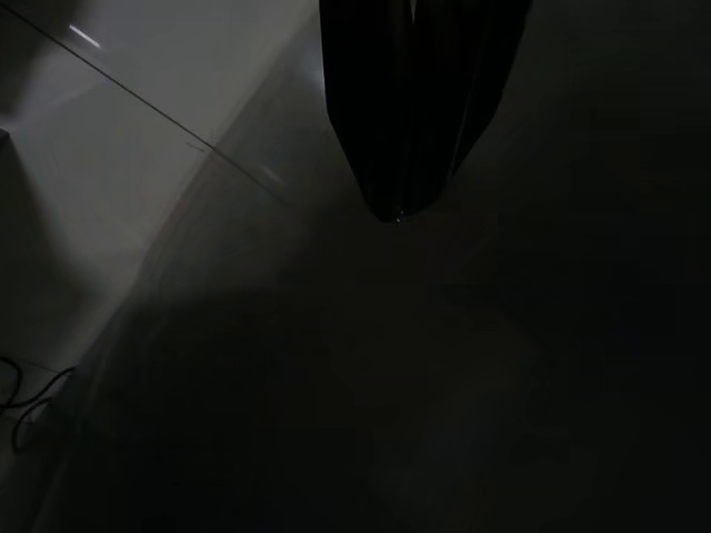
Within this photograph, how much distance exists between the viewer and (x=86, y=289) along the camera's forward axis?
0.85 metres

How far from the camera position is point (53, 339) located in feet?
2.72

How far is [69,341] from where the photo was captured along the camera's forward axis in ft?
2.74
